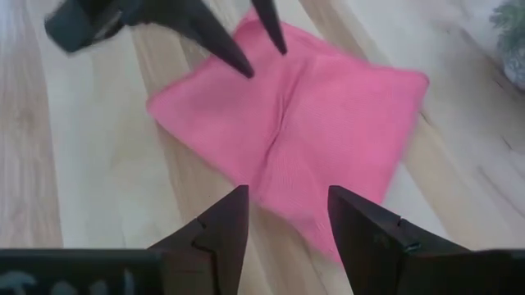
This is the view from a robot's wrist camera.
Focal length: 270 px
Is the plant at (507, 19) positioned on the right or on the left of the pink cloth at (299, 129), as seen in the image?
right

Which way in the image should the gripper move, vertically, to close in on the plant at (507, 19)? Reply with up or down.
up

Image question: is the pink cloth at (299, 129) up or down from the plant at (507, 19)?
down

